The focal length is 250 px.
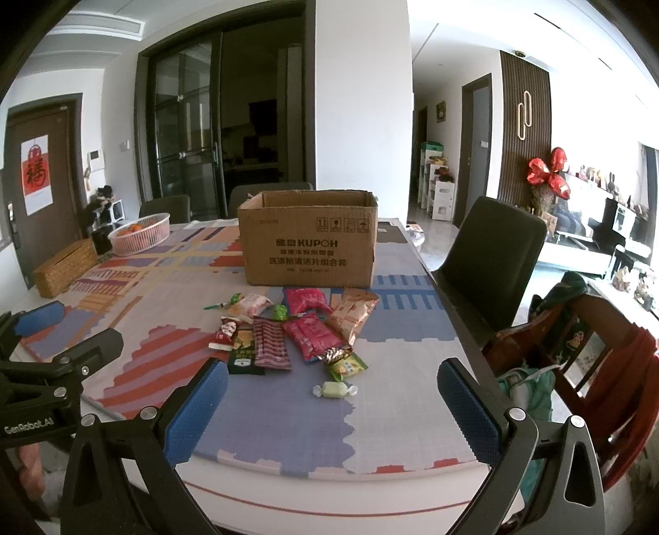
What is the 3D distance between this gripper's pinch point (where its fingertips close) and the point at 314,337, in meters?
0.198

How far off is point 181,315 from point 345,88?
1523mm

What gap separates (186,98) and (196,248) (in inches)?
66.02

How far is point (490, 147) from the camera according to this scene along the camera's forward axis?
2.059 metres

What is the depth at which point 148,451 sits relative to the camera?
0.139ft

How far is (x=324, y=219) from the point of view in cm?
38.8

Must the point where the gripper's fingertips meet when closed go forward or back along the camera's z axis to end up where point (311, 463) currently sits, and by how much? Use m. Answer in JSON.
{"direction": "forward", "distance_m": 0.057}

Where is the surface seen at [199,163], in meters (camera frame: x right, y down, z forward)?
(-1.045, -0.935, 1.617)

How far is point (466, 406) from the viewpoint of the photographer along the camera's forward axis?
7.5 cm

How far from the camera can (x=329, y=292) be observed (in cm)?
44.6

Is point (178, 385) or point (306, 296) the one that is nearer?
point (178, 385)

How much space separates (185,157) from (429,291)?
2.044m

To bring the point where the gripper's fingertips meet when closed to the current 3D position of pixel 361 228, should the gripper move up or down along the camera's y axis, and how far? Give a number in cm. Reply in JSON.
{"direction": "up", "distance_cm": 12.3}

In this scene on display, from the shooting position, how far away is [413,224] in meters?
2.371

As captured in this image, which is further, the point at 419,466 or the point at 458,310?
the point at 458,310

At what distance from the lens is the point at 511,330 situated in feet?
1.263

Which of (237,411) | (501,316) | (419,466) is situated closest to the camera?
(419,466)

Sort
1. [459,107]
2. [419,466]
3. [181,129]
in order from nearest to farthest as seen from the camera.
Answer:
[419,466] → [181,129] → [459,107]

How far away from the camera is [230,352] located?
0.317m

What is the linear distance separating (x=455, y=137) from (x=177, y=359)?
4022 millimetres

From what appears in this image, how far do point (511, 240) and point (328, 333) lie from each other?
647 mm

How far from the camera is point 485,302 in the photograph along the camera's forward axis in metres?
0.706

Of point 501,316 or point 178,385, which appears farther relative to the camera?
point 501,316

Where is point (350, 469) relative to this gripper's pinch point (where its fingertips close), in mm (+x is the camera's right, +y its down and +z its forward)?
(14, 129, 51)

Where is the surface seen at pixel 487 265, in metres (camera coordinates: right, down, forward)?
(0.496, -0.058, 0.708)

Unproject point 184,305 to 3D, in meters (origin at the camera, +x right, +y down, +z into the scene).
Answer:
(-0.274, 0.040, 0.409)

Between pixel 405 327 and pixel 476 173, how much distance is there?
3467 millimetres
